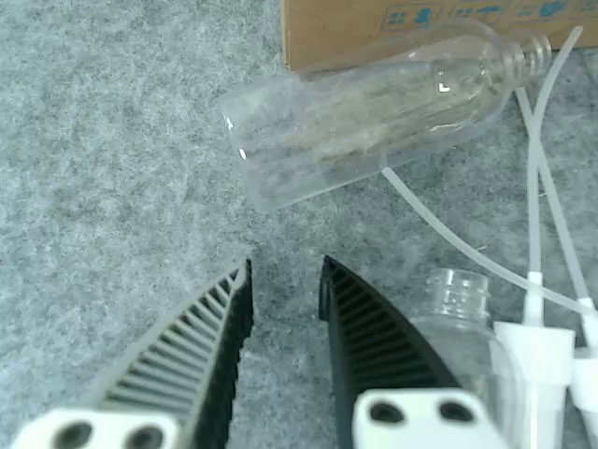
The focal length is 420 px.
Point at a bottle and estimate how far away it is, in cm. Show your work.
Position in the image: (314, 130)
Edges: (238, 156), (549, 45)
Span in pixels = √((549 - 238)² + (156 - 45)²) = 330 px
Actual span ≈ 13.5 cm
Depth = focal length × actual span / span in pixels = 420 × 13.5 / 330 = 17.2 cm
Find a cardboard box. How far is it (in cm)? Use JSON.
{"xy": [320, 28], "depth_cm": 16.6}
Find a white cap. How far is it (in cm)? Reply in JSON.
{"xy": [540, 350], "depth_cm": 14.1}
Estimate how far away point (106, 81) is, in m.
0.188
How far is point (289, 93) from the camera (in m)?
0.168
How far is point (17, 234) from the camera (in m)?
0.177
